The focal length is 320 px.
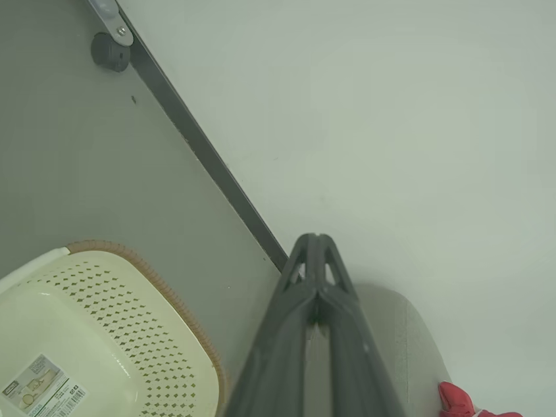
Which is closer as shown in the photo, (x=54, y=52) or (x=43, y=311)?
(x=43, y=311)

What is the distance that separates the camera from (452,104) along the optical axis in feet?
1.753

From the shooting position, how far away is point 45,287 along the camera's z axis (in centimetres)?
43.5

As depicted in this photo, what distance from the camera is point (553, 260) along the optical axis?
24.06 inches

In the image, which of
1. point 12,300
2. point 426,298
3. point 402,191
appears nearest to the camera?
point 12,300

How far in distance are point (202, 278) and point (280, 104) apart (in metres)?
0.388

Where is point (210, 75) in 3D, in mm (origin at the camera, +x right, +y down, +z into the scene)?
(-129, -256, 656)

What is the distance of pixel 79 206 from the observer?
1.710 feet

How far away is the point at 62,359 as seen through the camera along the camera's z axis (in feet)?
1.422

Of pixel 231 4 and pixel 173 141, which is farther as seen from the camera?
pixel 173 141

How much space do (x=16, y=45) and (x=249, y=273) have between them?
1.949ft

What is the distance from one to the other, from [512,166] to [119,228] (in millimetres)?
706

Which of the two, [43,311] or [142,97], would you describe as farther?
[142,97]

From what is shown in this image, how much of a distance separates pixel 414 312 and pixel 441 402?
19.5cm

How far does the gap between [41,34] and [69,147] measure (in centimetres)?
19.0

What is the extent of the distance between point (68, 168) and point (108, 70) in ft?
0.755

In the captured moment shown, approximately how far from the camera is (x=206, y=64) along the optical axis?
0.644 m

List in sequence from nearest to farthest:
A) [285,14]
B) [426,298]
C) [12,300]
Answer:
1. [12,300]
2. [285,14]
3. [426,298]

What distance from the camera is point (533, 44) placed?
44.7cm

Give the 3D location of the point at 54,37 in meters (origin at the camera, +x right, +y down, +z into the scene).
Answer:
(-0.367, -0.283, 0.571)

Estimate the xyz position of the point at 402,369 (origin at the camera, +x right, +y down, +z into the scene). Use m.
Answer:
(0.240, 0.313, 0.574)

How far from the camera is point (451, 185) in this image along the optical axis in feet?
1.994

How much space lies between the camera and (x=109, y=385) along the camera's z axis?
0.465 meters
